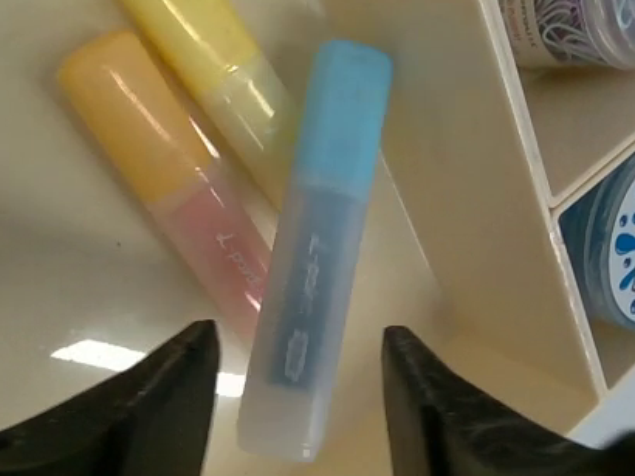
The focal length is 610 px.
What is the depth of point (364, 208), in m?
0.167
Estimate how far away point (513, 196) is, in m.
0.173
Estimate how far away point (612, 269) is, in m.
0.184
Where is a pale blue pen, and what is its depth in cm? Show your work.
Position in the image: (291, 379)
Endpoints: (276, 455), (358, 43)
Apparent size = sqrt((358 - 276)**2 + (455 - 43)**2) = 420 px
Real size ~ 11.4 cm
Distance = focal length * real size / apparent size = 610 * 11.4 / 420 = 16.6 cm
